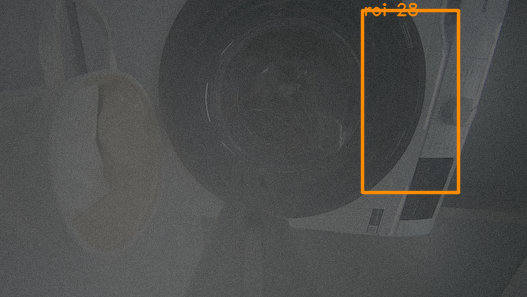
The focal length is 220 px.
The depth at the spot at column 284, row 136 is 0.529 meters.
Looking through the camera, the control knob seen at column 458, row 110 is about 0.442 meters away.
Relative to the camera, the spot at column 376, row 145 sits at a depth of 0.450 meters.
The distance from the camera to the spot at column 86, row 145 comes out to 0.491 meters.
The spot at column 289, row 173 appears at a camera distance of 0.520 meters.
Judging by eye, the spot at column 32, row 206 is 0.271 meters from the camera.
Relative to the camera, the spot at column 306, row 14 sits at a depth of 0.440 meters.
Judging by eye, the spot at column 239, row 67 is 0.499 meters from the camera.
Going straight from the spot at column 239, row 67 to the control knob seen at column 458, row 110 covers 0.462 meters.
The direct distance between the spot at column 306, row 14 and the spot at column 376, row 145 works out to 0.293 meters.
